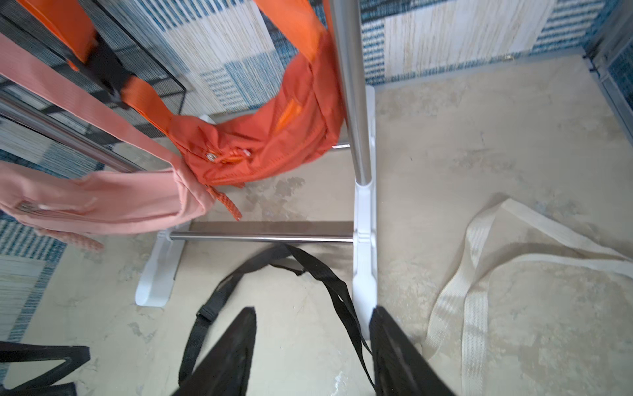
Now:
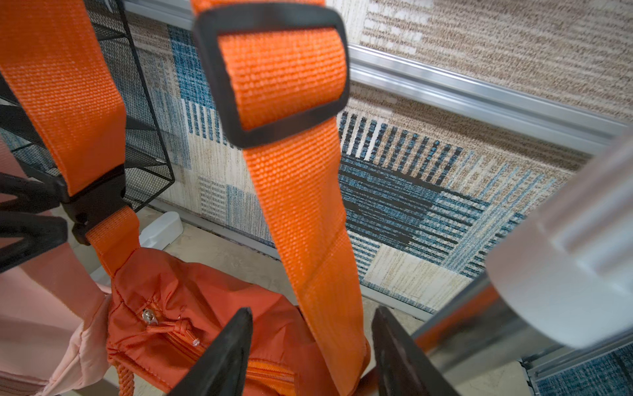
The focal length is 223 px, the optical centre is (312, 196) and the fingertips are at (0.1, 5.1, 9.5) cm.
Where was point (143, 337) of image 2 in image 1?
[216, 166]
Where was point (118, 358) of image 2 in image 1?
[212, 189]
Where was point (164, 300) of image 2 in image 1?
[215, 144]
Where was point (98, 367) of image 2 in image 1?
[206, 198]
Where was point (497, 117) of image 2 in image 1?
out of view
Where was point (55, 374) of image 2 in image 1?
[184, 199]
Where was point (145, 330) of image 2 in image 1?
[215, 164]
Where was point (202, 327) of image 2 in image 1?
[248, 146]
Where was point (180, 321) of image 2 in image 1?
[232, 149]
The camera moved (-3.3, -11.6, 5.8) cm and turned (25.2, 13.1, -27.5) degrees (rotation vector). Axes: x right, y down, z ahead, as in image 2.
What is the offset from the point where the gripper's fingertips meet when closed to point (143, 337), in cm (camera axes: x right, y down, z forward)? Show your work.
Same point in image 1: (216, 166)
Lens distortion: small, but non-square pixels can throw off triangulation
Depth: about 21.7 cm
Right of the camera: about -16.6 cm
Down from the camera: about 12.9 cm
Offset = (right, down, depth) - fingertips = (-16.6, 12.9, 21.7) - (0.1, 5.1, 9.5) = (-16.7, 7.8, 12.2) cm
Between the fingers? no
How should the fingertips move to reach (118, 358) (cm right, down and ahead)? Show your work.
Same point in image 1: (212, 189)
Lens distortion: small
Without the rotation = (212, 189) rotated by (-25.2, -13.1, 27.5) degrees = (131, 224)
Shift in y = 224 - 358 = -134 px
Pixels from centre = 224 - 196 = 28 px
Depth = (focal length * move down - pixels from centre * move ahead) / shift = (223 * (-11.6) - 28 * 5.8) / (-134) = (-2586.8 - 162.4) / (-134) = -2749.2 / (-134) = 20.5 cm
Right of the camera: about -18.0 cm
Down from the camera: about 14.0 cm
Offset = (right, down, depth) - fingertips = (-18.0, 14.0, 20.5) - (0.1, 5.1, 9.5) = (-18.1, 8.9, 11.0) cm
Between the fingers? no
